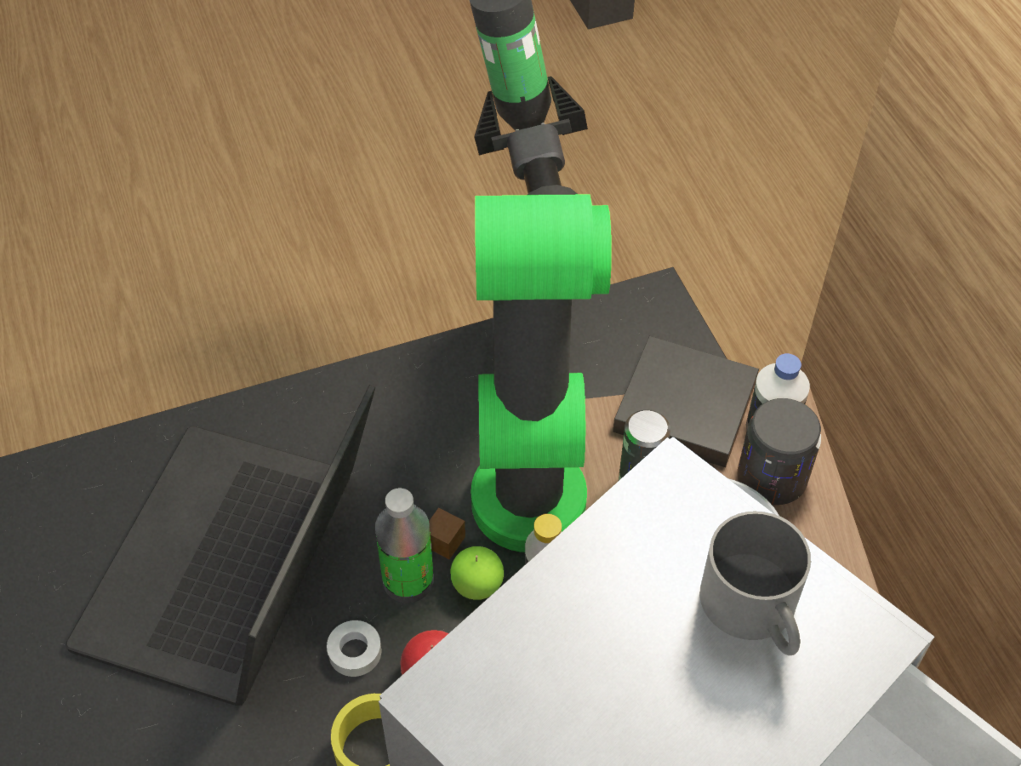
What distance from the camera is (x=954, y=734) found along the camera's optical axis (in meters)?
1.276

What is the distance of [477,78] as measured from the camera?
3.332 m

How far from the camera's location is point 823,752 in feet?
3.880

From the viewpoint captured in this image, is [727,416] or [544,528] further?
[727,416]

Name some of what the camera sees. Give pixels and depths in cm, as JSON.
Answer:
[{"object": "box", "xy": [691, 397], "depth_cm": 177.2}, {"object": "jar", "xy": [780, 450], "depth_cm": 162.3}]

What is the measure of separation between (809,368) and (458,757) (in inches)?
49.56

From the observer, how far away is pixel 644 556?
1296 mm

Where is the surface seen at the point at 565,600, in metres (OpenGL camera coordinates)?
(0.050, -0.197, -1.268)

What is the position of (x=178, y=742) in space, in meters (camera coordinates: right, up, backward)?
(-0.364, -0.393, -1.529)

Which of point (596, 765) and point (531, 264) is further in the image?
point (531, 264)

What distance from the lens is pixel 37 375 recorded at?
279.7 cm

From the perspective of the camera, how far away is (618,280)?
2954mm

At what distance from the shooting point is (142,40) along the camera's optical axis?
3412mm

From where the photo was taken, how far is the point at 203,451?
1.743 meters

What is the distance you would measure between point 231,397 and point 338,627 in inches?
14.82

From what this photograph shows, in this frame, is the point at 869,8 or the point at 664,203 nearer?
the point at 664,203

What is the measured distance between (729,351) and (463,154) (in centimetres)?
79.3

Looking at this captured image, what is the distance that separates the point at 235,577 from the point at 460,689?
1.661 ft
